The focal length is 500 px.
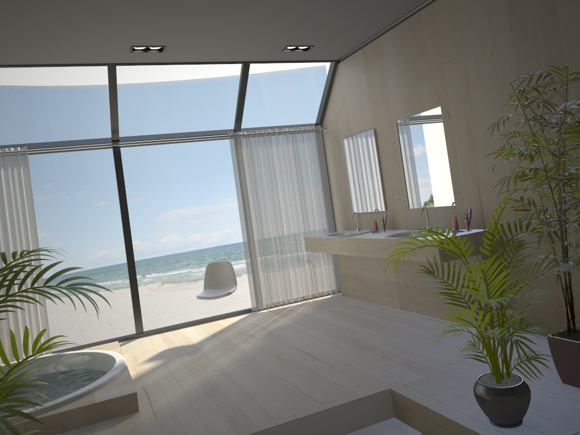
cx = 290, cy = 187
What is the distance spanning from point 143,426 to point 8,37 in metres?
3.01

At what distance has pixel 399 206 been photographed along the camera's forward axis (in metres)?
5.04

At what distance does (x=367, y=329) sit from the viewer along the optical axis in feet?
14.5

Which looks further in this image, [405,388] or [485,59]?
[485,59]

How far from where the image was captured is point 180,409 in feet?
10.4

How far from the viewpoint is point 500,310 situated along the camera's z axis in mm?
2124

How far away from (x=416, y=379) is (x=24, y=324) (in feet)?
12.4

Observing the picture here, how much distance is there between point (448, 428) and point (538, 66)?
7.81 ft

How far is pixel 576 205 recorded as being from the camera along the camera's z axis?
7.99ft

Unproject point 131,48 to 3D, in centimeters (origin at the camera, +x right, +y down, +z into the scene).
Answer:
(-141, -123, 446)

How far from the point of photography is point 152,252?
15.3 meters

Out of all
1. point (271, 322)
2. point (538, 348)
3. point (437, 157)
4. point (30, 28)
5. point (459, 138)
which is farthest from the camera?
point (271, 322)

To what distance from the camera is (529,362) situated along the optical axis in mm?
2343

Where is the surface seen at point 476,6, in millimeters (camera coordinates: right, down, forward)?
(1425, -1381, 3828)

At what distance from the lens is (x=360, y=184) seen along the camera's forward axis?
18.4 feet

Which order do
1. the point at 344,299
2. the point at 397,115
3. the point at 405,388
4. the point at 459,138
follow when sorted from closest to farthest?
the point at 405,388
the point at 459,138
the point at 397,115
the point at 344,299

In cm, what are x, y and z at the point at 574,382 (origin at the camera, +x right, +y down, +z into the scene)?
(154, 105, 271)

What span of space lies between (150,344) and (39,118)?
38.1 ft

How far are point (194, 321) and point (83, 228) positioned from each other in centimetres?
1036

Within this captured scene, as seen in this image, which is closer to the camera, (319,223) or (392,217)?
(392,217)

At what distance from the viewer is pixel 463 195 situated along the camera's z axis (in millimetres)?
4189

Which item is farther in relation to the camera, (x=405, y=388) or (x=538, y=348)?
(x=538, y=348)

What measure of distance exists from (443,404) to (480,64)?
8.17ft
